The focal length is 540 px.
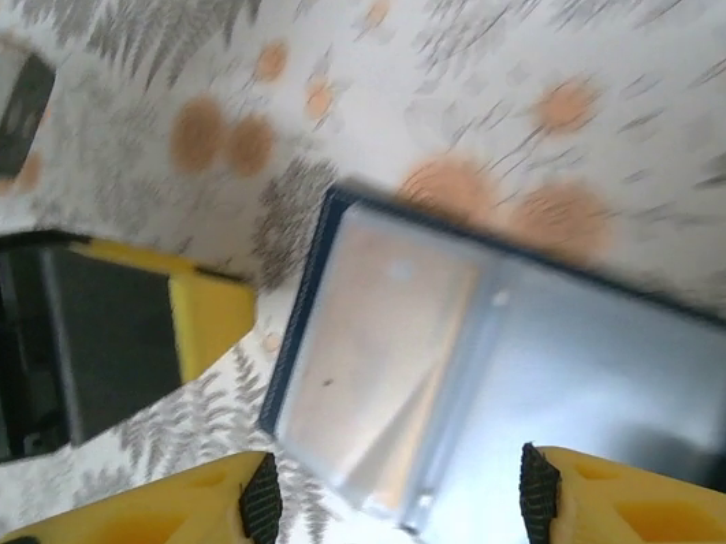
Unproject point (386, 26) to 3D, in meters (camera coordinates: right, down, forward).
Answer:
(0.009, -0.096, 0.208)

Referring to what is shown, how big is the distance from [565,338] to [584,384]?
0.046 feet

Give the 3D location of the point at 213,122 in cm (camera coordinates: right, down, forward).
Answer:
(-7.3, -7.3, 26.4)

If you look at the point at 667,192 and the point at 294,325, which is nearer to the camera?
the point at 667,192

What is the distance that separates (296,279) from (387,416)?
7.3 centimetres

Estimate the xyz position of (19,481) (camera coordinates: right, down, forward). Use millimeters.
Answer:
(-216, 132, 346)

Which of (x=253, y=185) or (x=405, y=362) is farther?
(x=253, y=185)

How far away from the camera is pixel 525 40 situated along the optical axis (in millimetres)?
173

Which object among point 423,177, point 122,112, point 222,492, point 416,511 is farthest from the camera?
point 122,112

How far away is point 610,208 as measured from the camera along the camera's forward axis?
15.4 cm

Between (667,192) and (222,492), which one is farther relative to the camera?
(667,192)

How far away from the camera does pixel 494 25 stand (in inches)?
7.11

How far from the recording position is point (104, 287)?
0.531ft

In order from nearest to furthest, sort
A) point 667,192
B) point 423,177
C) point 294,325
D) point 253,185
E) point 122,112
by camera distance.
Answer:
point 667,192, point 423,177, point 294,325, point 253,185, point 122,112

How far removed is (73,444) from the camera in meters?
0.166

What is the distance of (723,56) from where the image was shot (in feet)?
0.457

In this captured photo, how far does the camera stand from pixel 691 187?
0.142 metres

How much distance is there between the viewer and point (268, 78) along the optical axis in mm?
244

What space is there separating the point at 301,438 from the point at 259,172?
0.117 metres

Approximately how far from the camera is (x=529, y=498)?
3.48 inches

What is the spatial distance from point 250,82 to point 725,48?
19.0cm

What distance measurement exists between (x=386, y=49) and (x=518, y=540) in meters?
0.177

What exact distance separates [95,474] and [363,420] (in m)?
0.194
